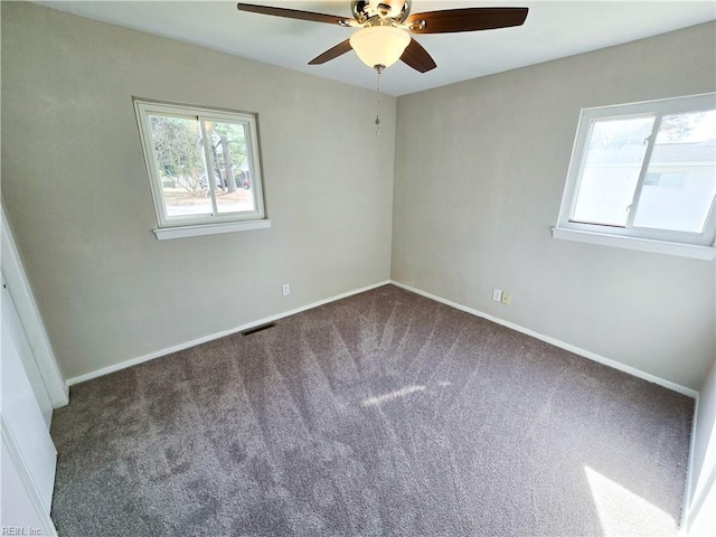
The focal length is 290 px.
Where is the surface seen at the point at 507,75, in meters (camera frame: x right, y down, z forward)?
(1.27, -1.63, 2.45)

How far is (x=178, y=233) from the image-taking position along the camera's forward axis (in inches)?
87.2

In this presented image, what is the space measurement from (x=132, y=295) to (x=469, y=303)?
306 cm

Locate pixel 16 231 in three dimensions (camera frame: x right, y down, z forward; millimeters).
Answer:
(-2021, -222, 1707)

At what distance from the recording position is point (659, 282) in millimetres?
1972

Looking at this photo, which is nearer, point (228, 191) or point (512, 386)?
point (512, 386)

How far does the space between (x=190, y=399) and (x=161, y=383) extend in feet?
1.09

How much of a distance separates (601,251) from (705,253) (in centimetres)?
51

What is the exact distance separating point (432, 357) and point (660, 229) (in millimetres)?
1806

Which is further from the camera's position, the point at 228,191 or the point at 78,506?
the point at 228,191

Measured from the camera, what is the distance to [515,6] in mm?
1519

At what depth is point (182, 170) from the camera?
2.23 metres

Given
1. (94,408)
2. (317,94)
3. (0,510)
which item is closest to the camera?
(0,510)

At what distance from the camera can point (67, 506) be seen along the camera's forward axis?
4.27 feet

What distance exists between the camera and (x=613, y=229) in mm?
2164

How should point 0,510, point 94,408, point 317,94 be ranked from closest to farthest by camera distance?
point 0,510 < point 94,408 < point 317,94

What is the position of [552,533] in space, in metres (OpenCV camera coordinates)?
(0.81, 1.11, 1.21)

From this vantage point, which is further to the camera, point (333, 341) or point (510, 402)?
point (333, 341)

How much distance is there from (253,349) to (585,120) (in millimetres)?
3164

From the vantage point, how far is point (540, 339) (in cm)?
263

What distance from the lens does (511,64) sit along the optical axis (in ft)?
7.54

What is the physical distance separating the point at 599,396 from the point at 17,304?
3658 mm

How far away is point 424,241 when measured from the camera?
11.3ft
